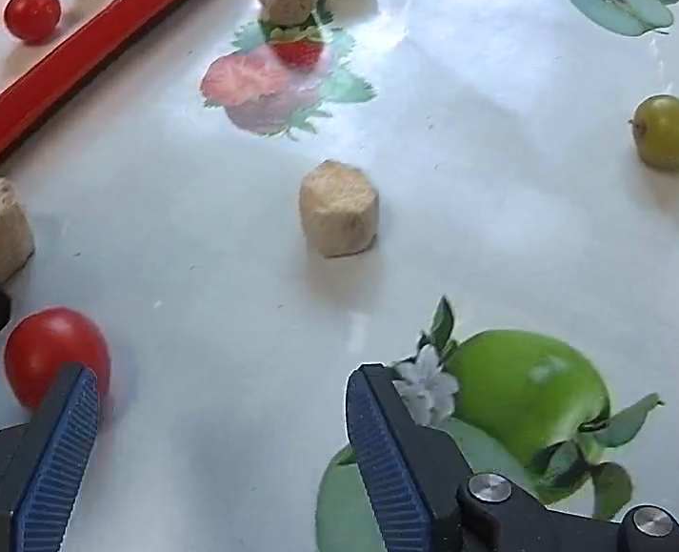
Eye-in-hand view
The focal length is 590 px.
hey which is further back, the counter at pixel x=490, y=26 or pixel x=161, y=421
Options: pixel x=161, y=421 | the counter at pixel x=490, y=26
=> the counter at pixel x=490, y=26
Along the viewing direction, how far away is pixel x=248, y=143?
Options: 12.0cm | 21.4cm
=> 21.4cm
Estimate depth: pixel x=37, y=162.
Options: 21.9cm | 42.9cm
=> 21.9cm
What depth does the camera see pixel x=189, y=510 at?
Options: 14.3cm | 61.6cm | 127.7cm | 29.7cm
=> 14.3cm
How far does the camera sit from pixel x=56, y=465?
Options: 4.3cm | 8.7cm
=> 8.7cm
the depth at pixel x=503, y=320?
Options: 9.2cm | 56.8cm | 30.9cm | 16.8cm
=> 16.8cm
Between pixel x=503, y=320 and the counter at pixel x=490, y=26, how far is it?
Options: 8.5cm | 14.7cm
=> 14.7cm
